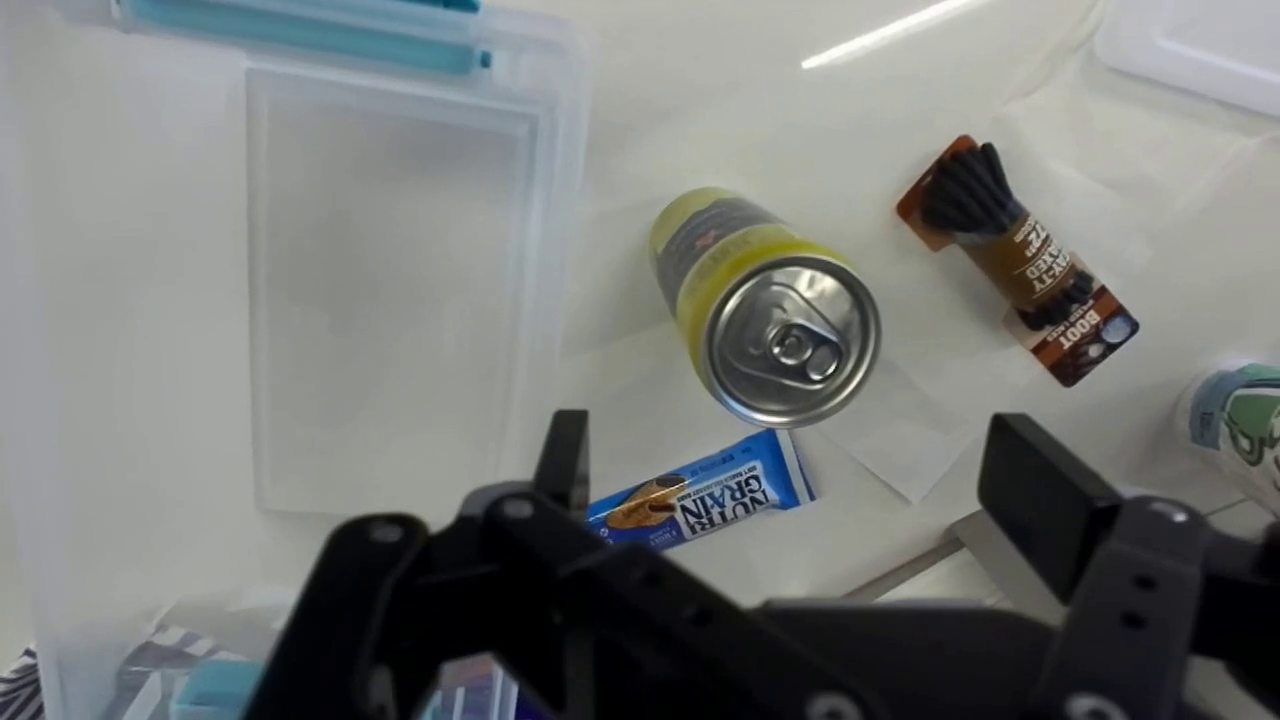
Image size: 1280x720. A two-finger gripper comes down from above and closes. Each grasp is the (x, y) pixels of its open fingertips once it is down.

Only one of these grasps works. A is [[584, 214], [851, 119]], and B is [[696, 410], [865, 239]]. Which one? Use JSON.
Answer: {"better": "B", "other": "misses"}

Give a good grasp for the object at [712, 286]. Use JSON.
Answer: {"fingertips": [[676, 391], [858, 238]]}

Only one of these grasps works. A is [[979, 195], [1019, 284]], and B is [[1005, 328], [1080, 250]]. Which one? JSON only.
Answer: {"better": "B", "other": "too_narrow"}

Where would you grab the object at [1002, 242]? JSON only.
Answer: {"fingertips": [[957, 278], [1042, 202]]}

